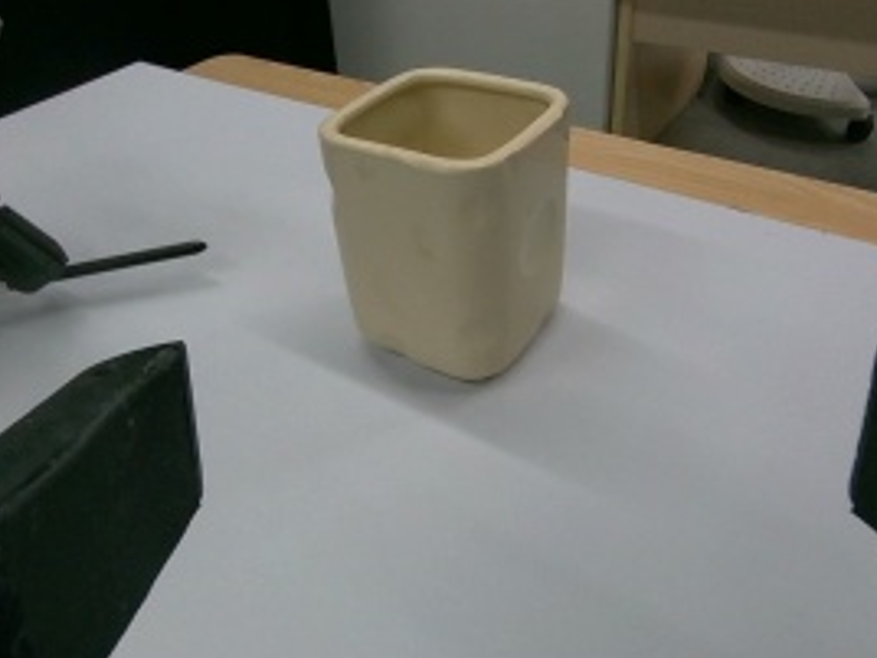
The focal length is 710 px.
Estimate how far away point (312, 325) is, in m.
0.35
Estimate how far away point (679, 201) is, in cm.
41.8
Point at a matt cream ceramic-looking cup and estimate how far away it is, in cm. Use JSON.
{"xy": [407, 207], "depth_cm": 25.7}
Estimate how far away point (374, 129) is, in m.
0.30
